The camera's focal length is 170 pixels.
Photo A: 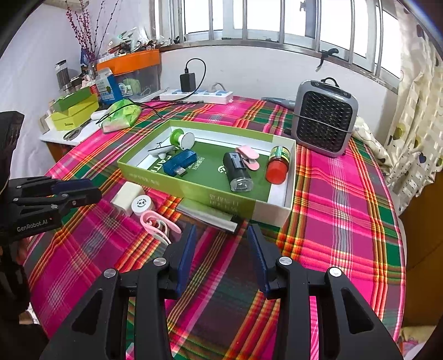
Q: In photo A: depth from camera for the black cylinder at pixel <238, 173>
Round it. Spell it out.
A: Twenty-one centimetres
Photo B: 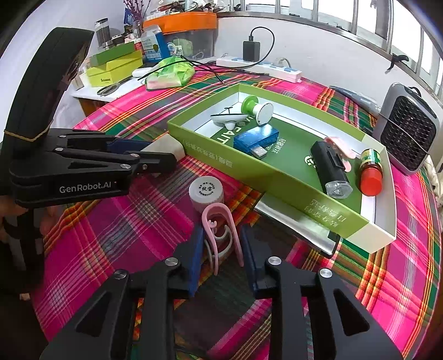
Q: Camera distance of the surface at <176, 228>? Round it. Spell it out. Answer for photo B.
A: Thirteen centimetres
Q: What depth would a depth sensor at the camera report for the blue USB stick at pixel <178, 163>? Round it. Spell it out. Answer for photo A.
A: Twenty-four centimetres
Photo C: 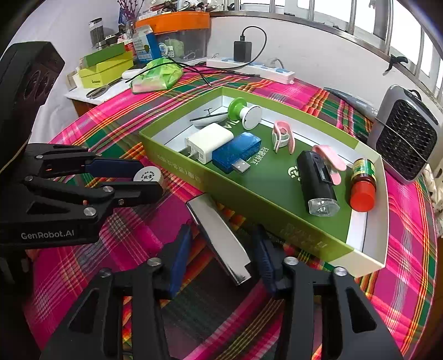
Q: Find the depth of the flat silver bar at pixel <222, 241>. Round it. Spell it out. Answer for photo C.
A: Eleven centimetres
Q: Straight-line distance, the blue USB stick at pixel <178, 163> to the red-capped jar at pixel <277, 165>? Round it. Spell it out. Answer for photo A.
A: Fourteen centimetres
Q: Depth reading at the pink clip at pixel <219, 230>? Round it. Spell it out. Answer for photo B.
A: Twelve centimetres
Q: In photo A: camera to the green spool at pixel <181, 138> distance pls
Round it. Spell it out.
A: Twenty-six centimetres
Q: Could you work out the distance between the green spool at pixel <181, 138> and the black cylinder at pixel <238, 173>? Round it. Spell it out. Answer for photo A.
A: Twelve centimetres
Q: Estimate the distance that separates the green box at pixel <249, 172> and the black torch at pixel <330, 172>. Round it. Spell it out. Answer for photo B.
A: Eight centimetres
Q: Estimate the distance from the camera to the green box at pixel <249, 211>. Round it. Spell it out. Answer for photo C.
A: Twelve centimetres
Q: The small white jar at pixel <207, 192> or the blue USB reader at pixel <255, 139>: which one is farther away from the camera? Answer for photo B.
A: The blue USB reader
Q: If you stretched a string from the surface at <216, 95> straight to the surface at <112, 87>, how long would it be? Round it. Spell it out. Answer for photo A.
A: Forty-six centimetres
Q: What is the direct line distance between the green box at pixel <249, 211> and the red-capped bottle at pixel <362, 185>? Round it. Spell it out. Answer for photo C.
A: Eleven centimetres
